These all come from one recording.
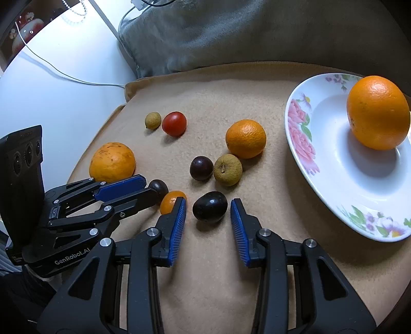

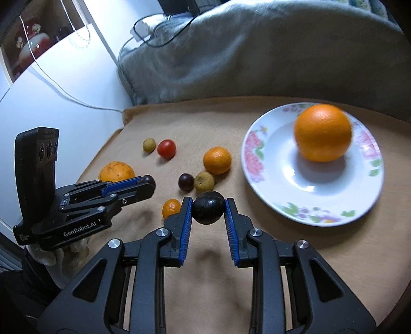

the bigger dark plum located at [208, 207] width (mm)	28
